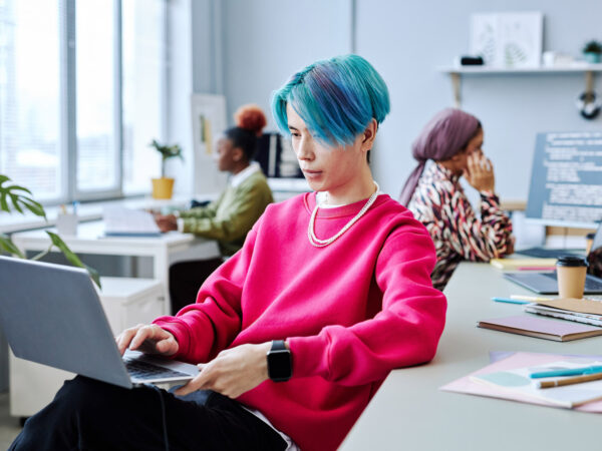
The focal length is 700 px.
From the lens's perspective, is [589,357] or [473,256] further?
[473,256]

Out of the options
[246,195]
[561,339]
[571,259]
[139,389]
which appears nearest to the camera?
[139,389]

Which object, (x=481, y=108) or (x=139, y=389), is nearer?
(x=139, y=389)

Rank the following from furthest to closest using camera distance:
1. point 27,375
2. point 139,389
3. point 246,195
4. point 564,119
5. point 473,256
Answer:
point 564,119 > point 246,195 > point 27,375 > point 473,256 > point 139,389

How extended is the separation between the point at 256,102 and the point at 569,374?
442cm

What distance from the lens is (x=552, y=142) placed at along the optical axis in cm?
244

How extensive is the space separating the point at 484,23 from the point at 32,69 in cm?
297

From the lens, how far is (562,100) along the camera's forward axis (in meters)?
4.70

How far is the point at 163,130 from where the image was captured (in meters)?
4.73

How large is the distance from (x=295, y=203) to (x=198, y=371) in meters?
0.44

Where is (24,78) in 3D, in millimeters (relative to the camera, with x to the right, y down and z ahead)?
(-1251, -665, 3168)

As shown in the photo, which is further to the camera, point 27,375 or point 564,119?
point 564,119

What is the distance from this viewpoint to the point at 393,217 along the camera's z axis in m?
1.19

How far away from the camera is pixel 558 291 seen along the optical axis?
1.62 meters

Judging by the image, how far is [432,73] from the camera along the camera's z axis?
4867mm

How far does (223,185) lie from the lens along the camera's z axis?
16.4 feet

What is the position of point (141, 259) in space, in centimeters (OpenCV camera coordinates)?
(-89, 19, 393)

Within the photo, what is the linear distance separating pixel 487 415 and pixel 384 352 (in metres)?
0.21

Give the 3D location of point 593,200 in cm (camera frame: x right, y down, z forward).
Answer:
(96, -8, 231)

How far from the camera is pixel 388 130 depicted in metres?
4.96

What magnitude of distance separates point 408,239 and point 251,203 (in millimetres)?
2239

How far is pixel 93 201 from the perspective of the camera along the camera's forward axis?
3.83 m

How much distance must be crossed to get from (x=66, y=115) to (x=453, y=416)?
3069 millimetres
